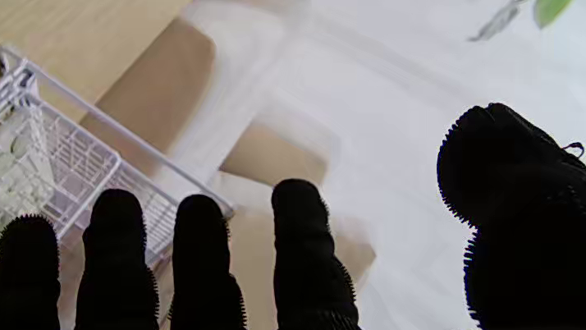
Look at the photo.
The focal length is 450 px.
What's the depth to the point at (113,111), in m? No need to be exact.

0.51m

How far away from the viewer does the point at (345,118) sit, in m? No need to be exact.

0.63m

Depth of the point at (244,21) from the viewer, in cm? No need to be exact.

61cm

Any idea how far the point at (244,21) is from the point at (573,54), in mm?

558mm

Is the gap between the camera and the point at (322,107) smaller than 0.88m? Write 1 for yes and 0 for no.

1

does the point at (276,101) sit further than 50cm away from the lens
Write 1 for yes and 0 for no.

1

